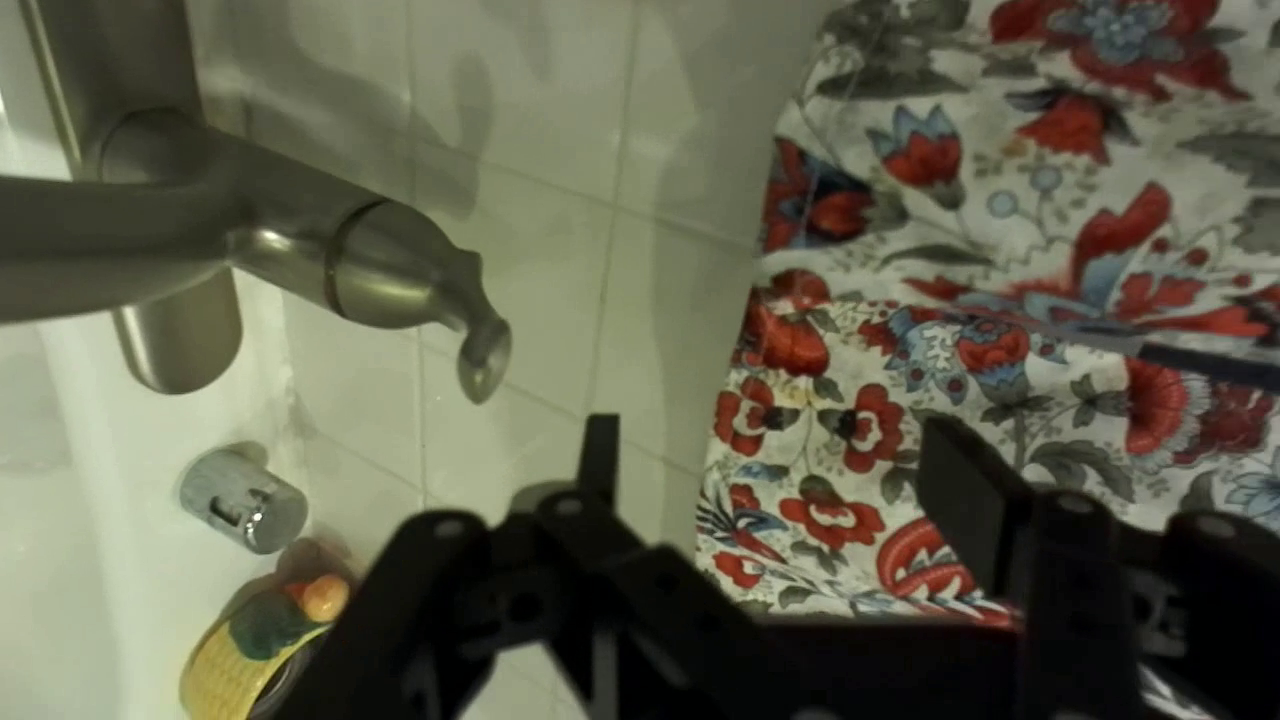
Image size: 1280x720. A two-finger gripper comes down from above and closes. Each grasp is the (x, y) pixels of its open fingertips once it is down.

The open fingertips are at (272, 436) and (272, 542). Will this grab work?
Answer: Yes

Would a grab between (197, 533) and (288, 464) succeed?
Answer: Yes

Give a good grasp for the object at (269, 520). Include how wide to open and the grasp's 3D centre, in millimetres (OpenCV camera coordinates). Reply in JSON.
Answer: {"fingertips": [[205, 545], [287, 459]], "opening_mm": 63, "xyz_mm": [-234, 82, 435]}

